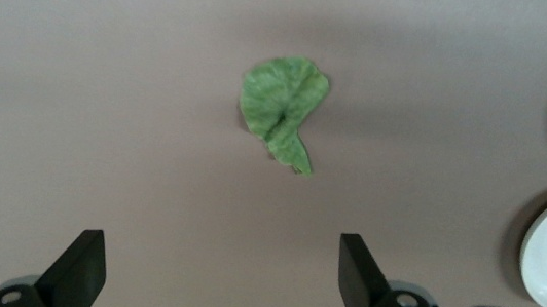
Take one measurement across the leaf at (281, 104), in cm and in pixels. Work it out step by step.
Physical size ≈ 11.8 cm
Endpoints: (271, 153), (291, 58)
Size in the image = √((291 - 271)² + (153 - 58)²) = 97 px
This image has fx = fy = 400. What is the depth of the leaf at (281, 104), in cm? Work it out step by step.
Distance from the camera = focal length × physical size / size in the image = 400 × 11.8 / 97 = 48.7 cm
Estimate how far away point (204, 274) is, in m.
0.54
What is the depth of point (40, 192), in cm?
49.2
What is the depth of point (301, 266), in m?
0.54
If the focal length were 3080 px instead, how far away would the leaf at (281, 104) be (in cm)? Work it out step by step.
Distance from the camera = focal length × physical size / size in the image = 3080 × 11.8 / 97 = 374.7 cm
